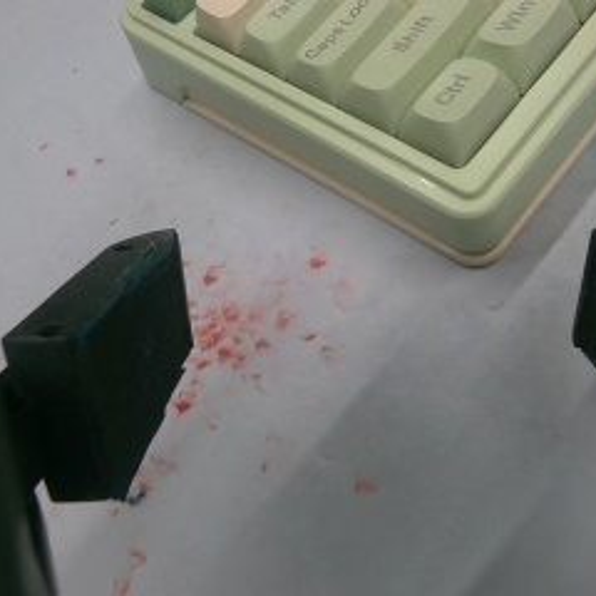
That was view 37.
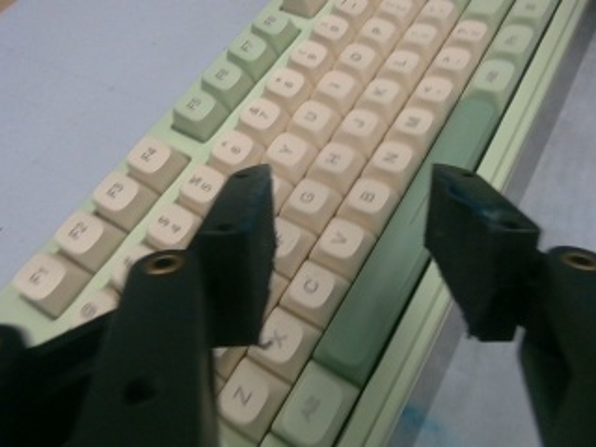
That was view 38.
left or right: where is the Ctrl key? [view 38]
Left.
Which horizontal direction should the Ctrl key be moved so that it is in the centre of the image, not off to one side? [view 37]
Left.
